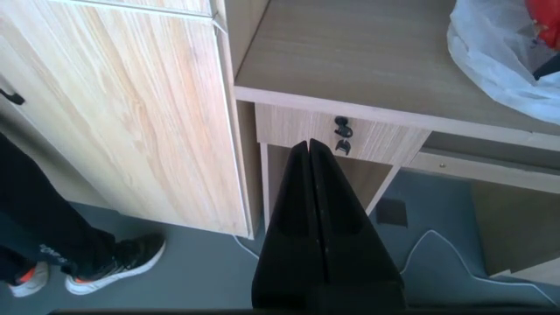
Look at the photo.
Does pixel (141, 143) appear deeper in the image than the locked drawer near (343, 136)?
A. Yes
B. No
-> A.
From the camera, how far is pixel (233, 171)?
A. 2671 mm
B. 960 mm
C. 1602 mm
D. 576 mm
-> D.
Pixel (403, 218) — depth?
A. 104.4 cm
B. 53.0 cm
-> A.
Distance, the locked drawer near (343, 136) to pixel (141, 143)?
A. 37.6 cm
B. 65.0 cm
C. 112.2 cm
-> A.
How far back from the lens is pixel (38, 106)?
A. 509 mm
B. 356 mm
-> A.
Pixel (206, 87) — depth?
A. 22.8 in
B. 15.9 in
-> B.
